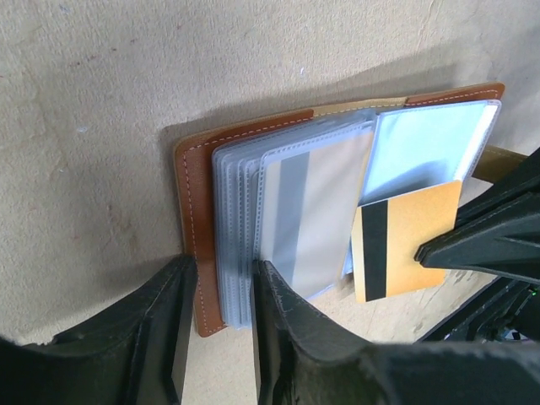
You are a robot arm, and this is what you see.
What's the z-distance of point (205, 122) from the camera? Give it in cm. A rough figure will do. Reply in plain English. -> Point (205, 122) sits 13 centimetres from the camera.
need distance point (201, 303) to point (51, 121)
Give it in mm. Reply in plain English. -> Straight-line distance, point (201, 303) to point (51, 121): 98 millimetres.
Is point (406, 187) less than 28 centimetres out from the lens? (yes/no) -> Yes
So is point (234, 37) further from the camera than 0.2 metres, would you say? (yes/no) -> No
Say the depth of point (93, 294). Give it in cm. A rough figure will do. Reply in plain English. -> The camera sees point (93, 294) at a depth of 13 centimetres.
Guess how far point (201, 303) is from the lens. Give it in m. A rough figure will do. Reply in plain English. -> The estimated depth of point (201, 303) from the camera is 0.16 metres.
